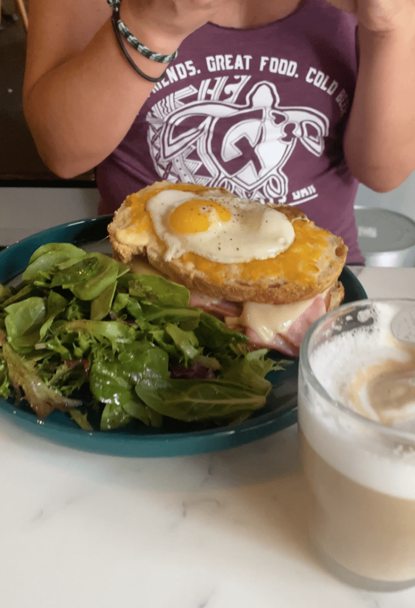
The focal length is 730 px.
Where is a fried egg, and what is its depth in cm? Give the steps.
Position in the image: (218, 227)
Opposite edges: (147, 211), (294, 237)
Apparent size = √((294 − 147)² + (237 − 211)²) = 149 px
Real size ≈ 9.5 cm
Distance from the camera = focal length × real size / apparent size = 730 × 9.5 / 149 = 46.5 cm
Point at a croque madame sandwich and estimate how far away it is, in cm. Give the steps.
Position in the image: (234, 257)
Opposite edges: (119, 208), (340, 301)
Apparent size = √((340 − 119)² + (301 − 208)²) = 240 px
Real size ≈ 15.2 cm
Distance from the camera = focal length × real size / apparent size = 730 × 15.2 / 240 = 46.2 cm
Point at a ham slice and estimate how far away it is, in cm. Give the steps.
Position in the image: (256, 342)
Opposite edges: (190, 305), (307, 328)
Apparent size = √((307 − 190)² + (328 − 305)²) = 119 px
Real size ≈ 7.5 cm
Distance from the camera = focal length × real size / apparent size = 730 × 7.5 / 119 = 46.0 cm
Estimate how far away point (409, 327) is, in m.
0.326
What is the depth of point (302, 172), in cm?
60.5
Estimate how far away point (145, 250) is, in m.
0.482
